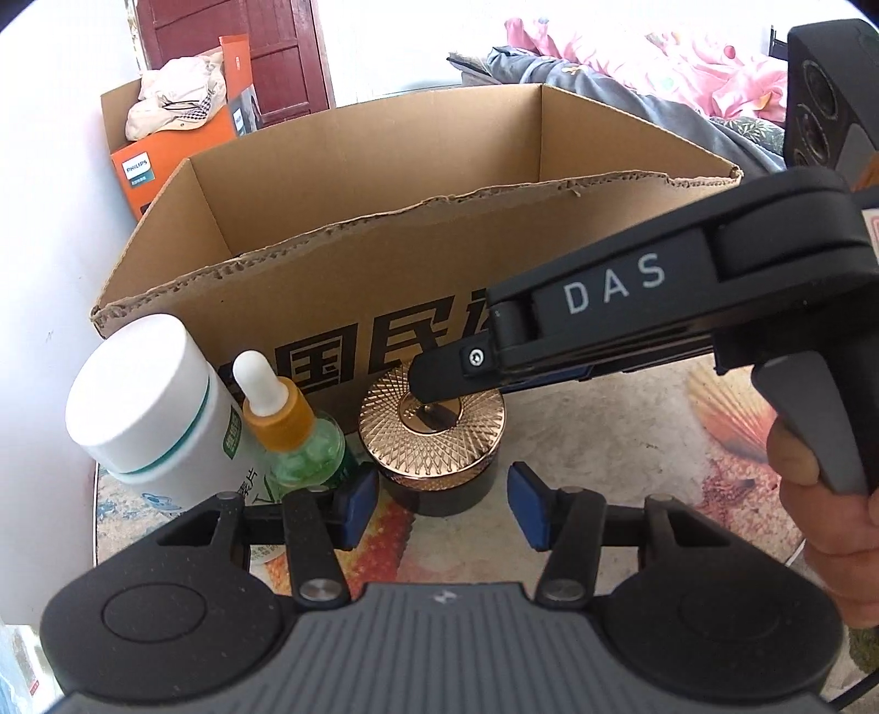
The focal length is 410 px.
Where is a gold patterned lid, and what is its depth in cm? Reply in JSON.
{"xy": [416, 440], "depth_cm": 14.8}
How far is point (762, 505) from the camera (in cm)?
15.4
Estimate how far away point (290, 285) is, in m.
0.129
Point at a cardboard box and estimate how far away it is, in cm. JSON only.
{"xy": [346, 241], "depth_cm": 12.5}
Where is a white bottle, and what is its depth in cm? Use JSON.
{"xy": [151, 410], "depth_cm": 8.7}
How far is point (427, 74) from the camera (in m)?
1.610
